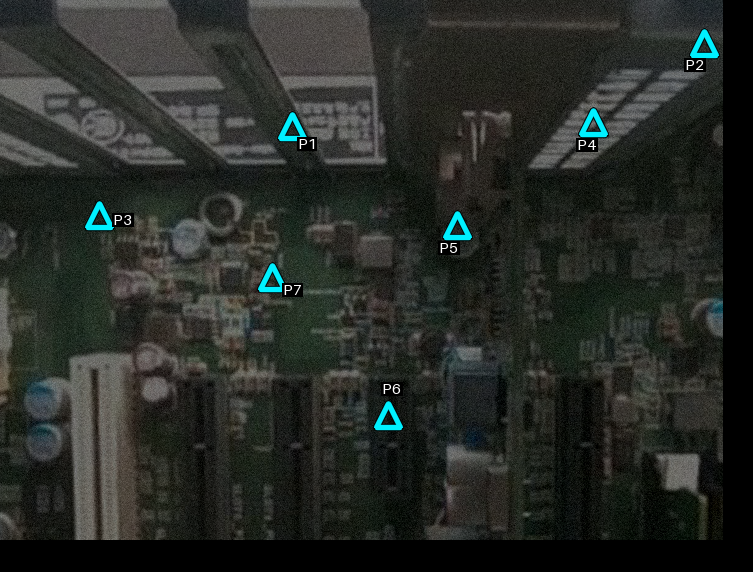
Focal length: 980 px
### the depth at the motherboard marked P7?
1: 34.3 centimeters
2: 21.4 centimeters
2

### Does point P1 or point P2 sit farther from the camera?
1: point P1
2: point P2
1

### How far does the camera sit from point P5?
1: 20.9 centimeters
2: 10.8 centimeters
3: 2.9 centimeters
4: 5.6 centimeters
1

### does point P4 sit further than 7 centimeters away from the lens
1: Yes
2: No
1

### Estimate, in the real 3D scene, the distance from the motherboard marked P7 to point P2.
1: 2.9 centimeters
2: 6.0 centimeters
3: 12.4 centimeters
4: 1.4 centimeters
3

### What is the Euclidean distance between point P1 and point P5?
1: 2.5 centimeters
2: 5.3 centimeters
2

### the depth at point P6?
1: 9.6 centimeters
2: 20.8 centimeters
2

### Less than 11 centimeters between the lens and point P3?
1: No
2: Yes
1

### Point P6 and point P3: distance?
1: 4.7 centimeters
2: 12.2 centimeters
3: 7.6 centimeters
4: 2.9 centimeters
3

